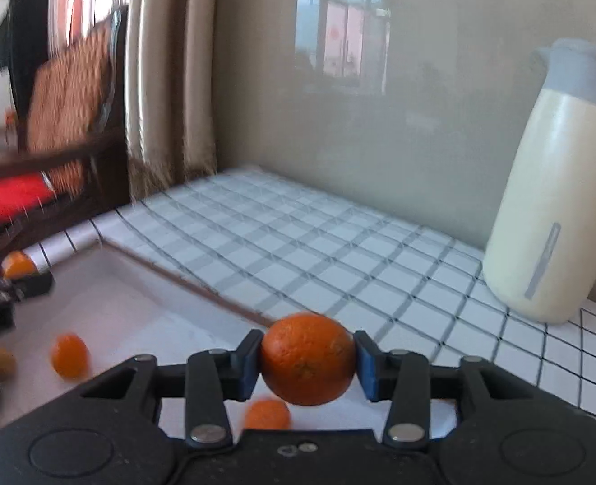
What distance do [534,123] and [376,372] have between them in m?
0.288

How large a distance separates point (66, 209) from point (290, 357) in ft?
2.569

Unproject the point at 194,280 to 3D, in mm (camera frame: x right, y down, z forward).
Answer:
(-101, 36, 315)

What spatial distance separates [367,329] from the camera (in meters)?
0.268

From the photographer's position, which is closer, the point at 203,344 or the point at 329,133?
the point at 203,344

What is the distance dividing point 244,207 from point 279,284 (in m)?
0.176

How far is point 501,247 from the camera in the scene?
293 mm

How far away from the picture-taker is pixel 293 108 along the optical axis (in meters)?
0.525

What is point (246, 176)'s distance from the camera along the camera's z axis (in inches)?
22.22

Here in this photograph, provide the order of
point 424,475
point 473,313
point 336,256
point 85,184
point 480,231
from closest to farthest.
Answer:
point 424,475
point 473,313
point 336,256
point 480,231
point 85,184

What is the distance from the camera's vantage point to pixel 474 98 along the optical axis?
342 mm

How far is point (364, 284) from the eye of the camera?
321mm

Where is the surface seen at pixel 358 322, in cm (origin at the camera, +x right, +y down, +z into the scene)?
(5.0, 6.7, 27.5)

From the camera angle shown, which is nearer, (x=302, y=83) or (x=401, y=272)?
(x=401, y=272)

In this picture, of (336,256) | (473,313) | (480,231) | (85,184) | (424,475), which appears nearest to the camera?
(424,475)

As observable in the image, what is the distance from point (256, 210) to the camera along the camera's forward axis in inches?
17.86

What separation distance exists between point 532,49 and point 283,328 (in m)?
0.403

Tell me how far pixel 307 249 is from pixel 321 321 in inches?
9.63

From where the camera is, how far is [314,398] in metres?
0.116

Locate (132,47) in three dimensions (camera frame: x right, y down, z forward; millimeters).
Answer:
(-317, -375, 506)

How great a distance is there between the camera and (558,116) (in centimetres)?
21.1

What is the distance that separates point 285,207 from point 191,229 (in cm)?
13.5
